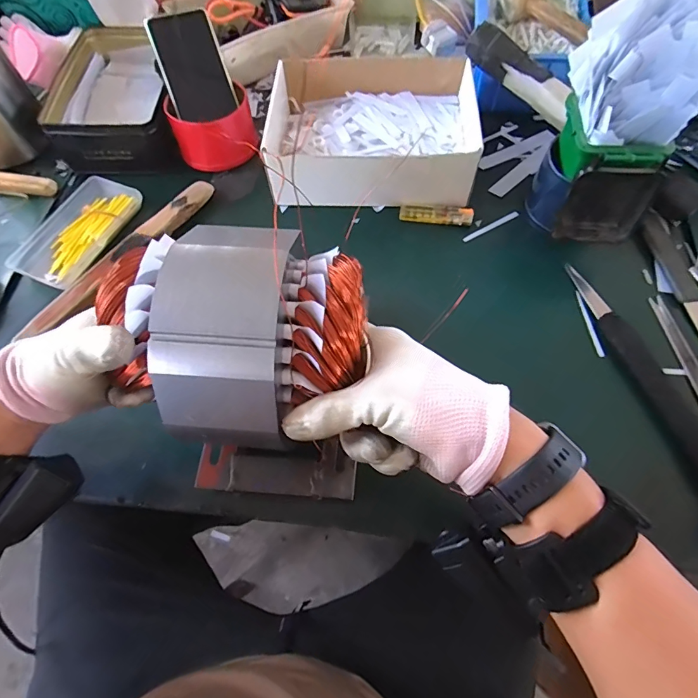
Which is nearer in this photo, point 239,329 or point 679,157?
point 239,329

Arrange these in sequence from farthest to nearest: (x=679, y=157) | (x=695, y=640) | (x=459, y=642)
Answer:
(x=679, y=157) > (x=459, y=642) > (x=695, y=640)

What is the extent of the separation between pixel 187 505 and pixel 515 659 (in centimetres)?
35.7

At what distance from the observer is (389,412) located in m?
0.22

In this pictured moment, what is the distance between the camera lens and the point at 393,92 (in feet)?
1.82

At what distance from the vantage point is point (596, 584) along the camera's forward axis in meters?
0.20

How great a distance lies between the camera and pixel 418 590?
18.25 inches

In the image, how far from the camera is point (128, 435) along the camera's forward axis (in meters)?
0.42

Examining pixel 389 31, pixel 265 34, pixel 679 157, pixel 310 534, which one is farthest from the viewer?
pixel 310 534

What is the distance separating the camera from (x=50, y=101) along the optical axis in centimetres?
52.4

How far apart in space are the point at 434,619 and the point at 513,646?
0.08 m

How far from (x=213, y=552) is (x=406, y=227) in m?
0.93

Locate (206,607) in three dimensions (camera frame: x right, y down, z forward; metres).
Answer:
(-0.156, 0.284, 0.460)

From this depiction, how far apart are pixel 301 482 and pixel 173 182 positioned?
44.4 cm

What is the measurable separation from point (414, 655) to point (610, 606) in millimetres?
296

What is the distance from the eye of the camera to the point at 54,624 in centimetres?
44.8

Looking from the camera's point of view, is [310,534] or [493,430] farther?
[310,534]

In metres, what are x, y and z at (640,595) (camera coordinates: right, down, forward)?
(0.131, 0.111, 0.189)

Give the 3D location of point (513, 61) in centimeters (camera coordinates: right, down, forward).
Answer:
(19.0, -33.2, 48.3)

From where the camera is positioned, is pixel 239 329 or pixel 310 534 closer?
pixel 239 329

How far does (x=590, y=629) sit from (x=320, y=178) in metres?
0.45

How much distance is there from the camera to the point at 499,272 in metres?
0.48

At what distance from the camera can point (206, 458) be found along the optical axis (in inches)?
14.15
